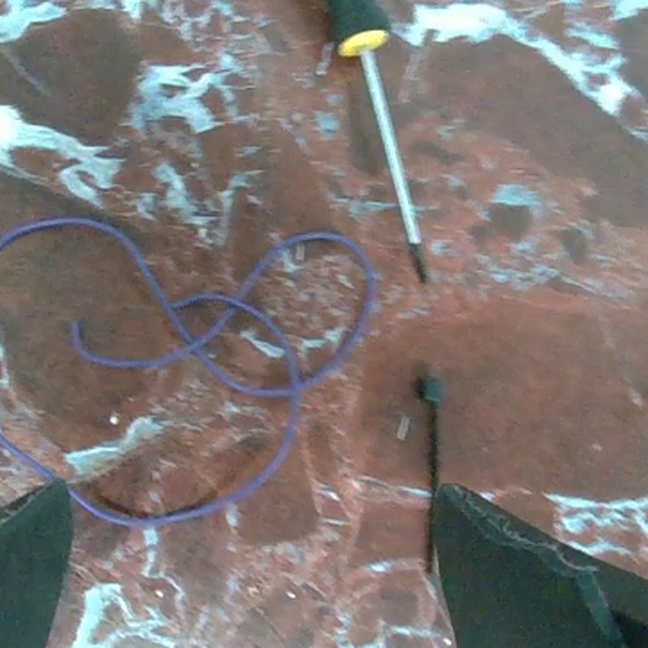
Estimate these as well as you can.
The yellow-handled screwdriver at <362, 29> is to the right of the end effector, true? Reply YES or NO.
YES
